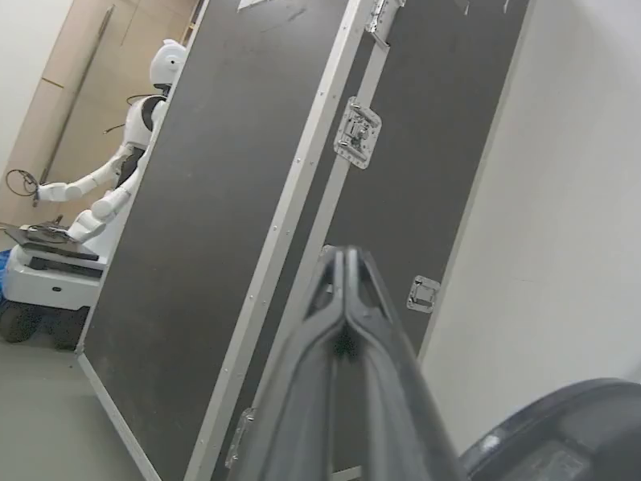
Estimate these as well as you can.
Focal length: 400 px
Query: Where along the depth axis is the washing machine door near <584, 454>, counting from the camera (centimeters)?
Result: 21.2 centimeters or so.
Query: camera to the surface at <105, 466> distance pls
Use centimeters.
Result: I'd estimate 110.6 centimeters.
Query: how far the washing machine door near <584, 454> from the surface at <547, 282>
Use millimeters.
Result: About 978 millimeters apart.
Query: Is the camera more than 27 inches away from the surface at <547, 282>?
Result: yep
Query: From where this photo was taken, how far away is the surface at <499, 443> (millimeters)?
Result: Close to 219 millimeters.
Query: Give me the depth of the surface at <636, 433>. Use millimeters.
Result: Around 232 millimeters.
